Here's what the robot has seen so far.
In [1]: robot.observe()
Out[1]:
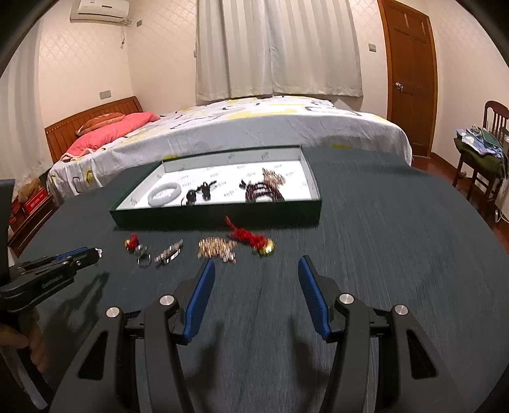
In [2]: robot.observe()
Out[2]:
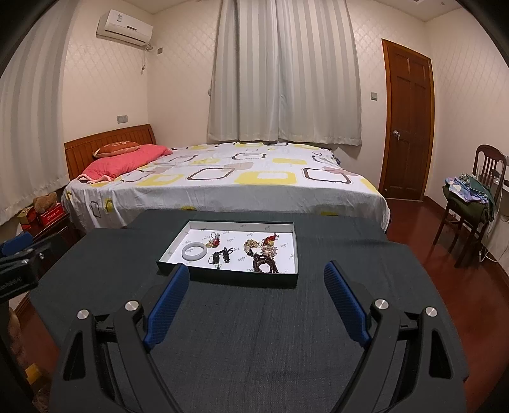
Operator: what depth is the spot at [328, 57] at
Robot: about 4.7ft
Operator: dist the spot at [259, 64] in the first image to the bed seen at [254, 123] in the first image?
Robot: about 4.7ft
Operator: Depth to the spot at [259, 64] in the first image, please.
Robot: about 4.7ft
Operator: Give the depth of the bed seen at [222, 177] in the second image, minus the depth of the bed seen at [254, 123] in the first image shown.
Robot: 1.1ft
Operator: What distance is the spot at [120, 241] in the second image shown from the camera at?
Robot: about 1.8ft
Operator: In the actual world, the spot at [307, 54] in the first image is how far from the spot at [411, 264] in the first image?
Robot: about 6.4ft
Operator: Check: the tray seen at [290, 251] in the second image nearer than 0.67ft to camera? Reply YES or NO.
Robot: NO
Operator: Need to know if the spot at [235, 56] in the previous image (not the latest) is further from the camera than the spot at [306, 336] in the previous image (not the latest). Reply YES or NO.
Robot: YES
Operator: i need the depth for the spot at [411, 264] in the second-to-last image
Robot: about 0.5ft
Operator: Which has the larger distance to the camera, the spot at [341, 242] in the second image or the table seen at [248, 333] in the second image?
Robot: the spot at [341, 242] in the second image
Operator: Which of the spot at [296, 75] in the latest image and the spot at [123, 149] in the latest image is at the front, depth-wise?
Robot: the spot at [123, 149] in the latest image
